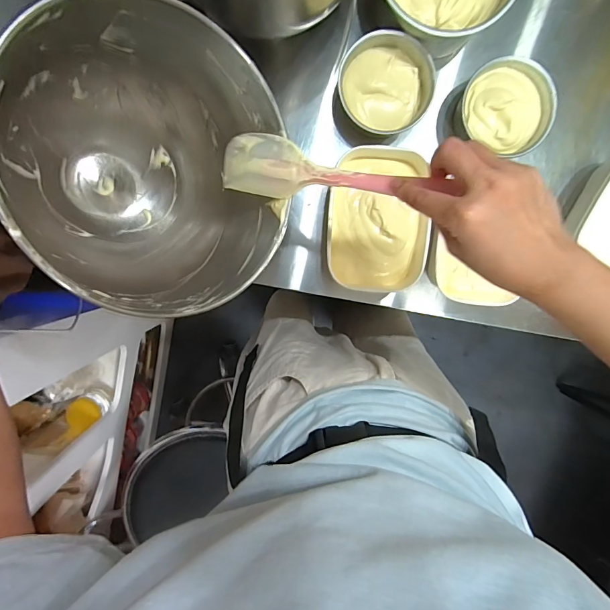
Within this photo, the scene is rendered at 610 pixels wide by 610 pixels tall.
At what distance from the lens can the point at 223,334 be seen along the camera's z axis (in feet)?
4.83

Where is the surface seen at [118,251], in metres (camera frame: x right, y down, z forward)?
(-0.211, -0.061, 0.431)

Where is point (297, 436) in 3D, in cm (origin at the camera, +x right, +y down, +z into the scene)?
(-0.8, 12.8, 37.0)

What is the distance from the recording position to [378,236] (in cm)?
46.2

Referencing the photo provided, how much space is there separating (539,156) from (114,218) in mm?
541

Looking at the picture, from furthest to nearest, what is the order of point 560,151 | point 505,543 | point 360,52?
point 560,151 > point 360,52 > point 505,543

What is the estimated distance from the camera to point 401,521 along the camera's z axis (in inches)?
9.19

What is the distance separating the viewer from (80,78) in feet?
1.21

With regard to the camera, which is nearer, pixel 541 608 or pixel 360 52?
pixel 541 608

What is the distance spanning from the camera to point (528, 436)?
4.929ft

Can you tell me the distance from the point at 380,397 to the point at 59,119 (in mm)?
430

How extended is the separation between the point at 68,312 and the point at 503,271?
2.076 feet

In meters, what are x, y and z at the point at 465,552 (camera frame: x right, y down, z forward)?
(0.088, 0.135, 0.207)

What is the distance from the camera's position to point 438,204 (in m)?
0.26

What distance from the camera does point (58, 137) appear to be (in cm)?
39.1

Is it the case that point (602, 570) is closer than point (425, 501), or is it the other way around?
point (425, 501)

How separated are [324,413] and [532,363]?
4.443 ft

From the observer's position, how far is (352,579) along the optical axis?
0.19 meters

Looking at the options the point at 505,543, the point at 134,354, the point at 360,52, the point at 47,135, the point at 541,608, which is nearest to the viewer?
the point at 541,608

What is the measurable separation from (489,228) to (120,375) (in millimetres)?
922

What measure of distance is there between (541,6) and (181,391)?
207.0cm

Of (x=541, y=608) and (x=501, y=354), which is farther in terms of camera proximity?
(x=501, y=354)

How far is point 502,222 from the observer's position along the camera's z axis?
9.73 inches
